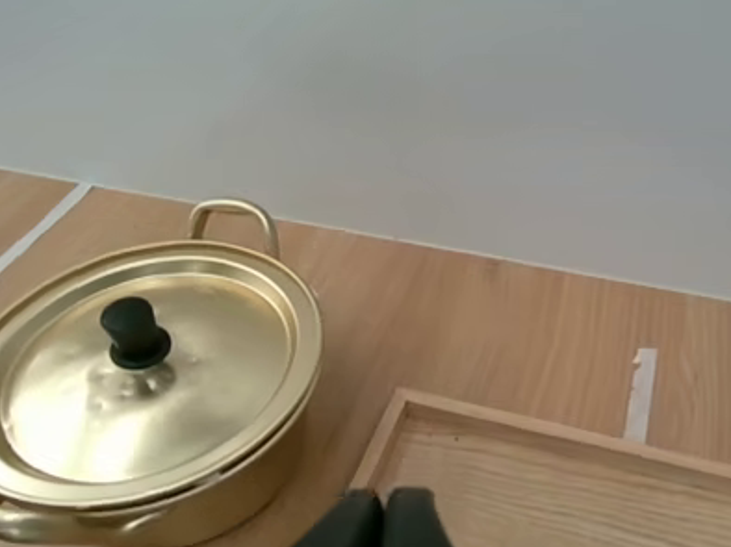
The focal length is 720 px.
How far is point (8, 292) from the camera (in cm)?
48.4
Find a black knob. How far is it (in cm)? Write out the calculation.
Position in the image: (140, 345)
Endpoints: (117, 300), (150, 366)
Span in pixels = sqrt((150 - 117)^2 + (366 - 300)^2) = 74 px
Actual span ≈ 3.4 cm
Depth = focal length * actual span / span in pixels = 720 * 3.4 / 74 = 33.1 cm
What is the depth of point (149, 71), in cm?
47.9
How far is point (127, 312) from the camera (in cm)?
32.4
